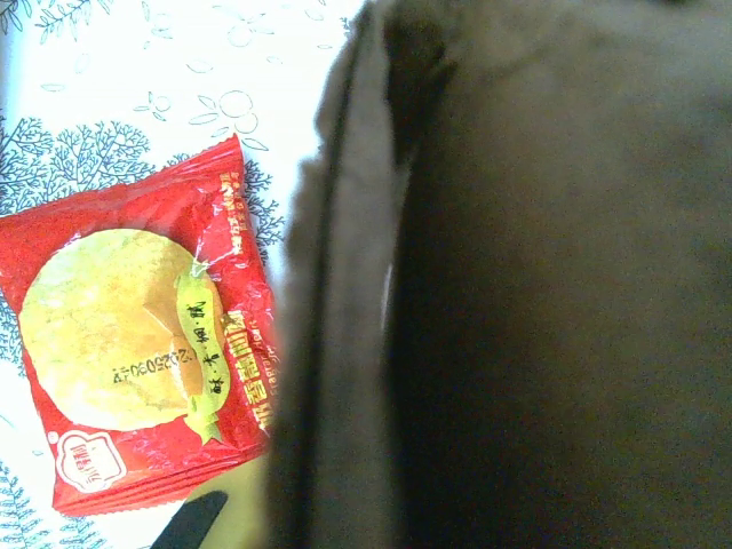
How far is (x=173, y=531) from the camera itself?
2.19 inches

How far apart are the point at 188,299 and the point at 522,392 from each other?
120 mm

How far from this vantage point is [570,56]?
0.167m

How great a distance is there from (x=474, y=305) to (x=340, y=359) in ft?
0.171

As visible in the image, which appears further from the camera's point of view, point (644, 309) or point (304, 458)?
point (644, 309)

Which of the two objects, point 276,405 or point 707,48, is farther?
point 707,48

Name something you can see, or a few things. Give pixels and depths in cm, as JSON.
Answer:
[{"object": "red snack packet", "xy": [137, 367], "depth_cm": 13.4}]

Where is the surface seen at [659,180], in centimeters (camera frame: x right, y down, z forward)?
(11.1, -3.6, 16.9)

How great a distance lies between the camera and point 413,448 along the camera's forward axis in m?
0.076

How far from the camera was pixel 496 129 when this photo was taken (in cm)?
16.3

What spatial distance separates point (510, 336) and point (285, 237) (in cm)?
8.9

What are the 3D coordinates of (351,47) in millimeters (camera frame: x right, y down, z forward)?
(-6, -81, 158)

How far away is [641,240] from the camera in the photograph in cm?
16.9

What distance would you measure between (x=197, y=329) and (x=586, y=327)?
139 millimetres

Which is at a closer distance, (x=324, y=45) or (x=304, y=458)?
(x=304, y=458)

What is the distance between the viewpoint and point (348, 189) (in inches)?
6.25

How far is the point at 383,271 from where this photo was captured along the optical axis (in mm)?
163

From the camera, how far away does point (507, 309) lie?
164 mm
